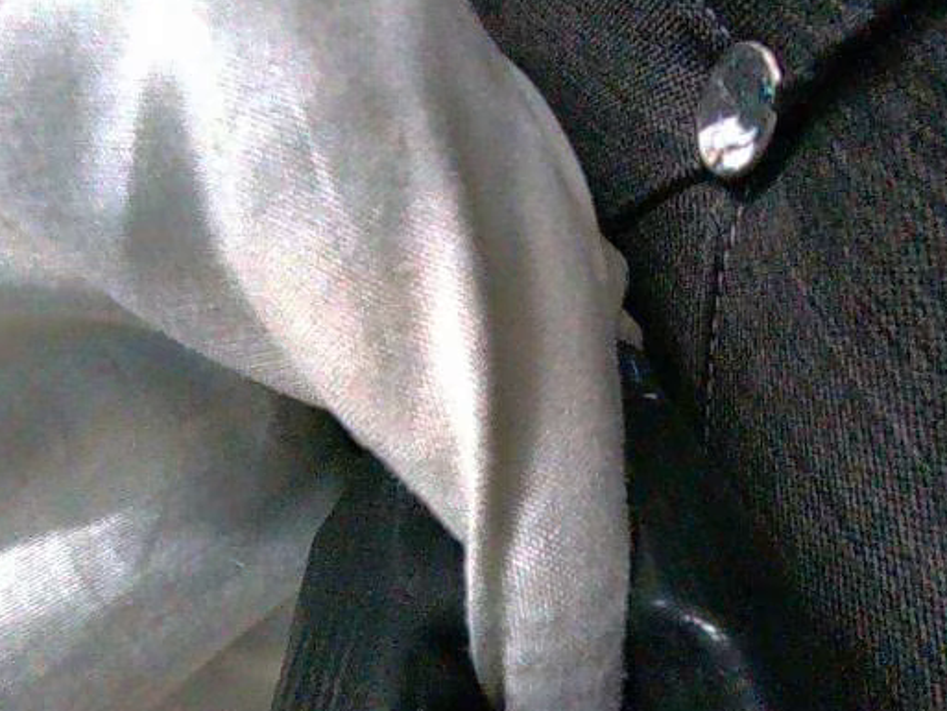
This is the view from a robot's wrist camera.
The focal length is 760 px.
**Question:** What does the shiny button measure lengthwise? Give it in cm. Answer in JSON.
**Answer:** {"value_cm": 1.4}

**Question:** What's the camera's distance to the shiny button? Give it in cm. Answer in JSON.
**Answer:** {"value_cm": 7.5}

